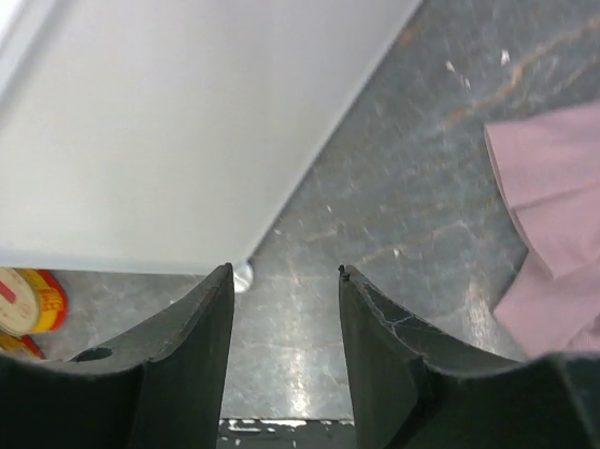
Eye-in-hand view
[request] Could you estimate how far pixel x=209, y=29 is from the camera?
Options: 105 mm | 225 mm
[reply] 225 mm
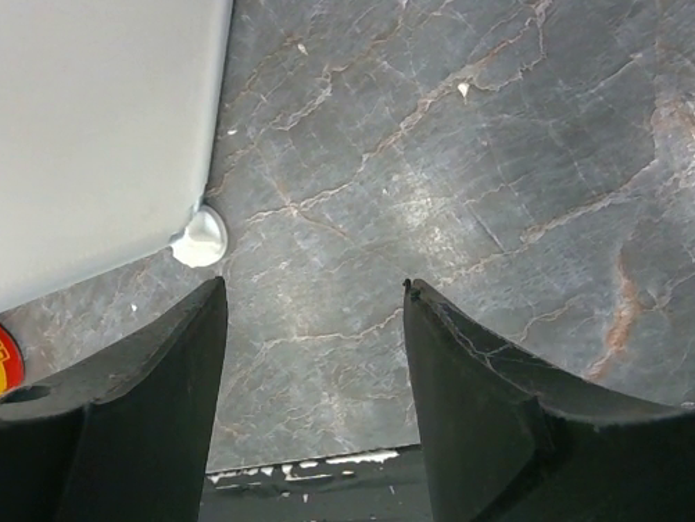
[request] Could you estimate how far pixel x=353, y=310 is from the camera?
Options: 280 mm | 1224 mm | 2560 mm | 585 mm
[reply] 280 mm
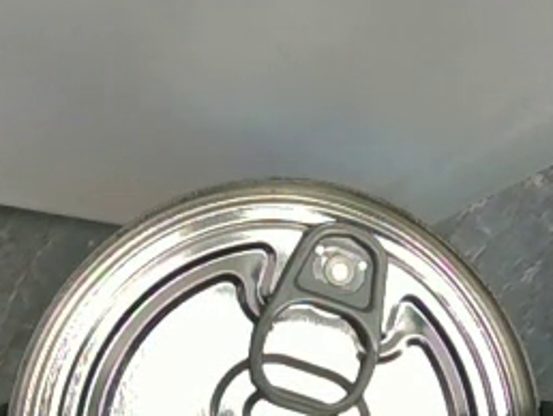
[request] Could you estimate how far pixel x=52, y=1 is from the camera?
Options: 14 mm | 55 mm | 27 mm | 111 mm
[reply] 111 mm
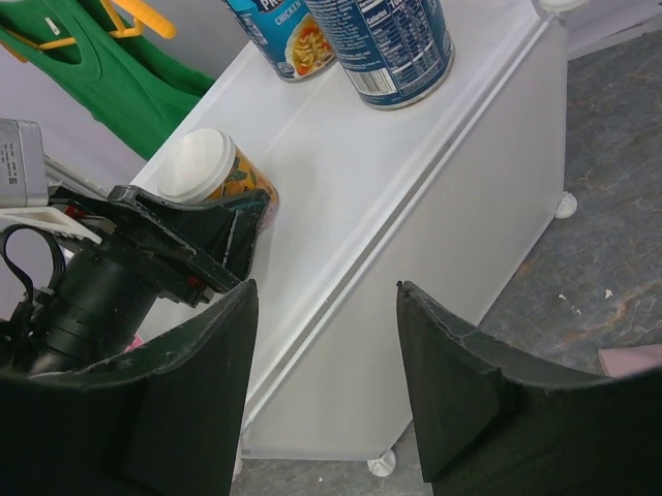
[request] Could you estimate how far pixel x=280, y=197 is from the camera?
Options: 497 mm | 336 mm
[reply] 336 mm
